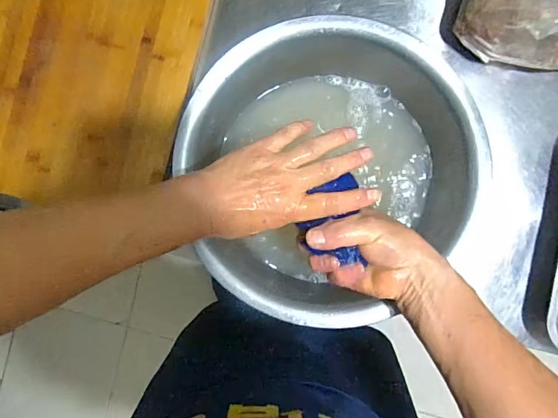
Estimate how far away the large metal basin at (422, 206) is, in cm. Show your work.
Edges: (170, 170), (491, 170)
Real span ≈ 40.9 cm
Apparent span = 491 − 170 = 321 px
Focal length ≈ 430 px
Distance = focal length × real span / apparent span = 430 × 40.9 / 321 = 54.8 cm
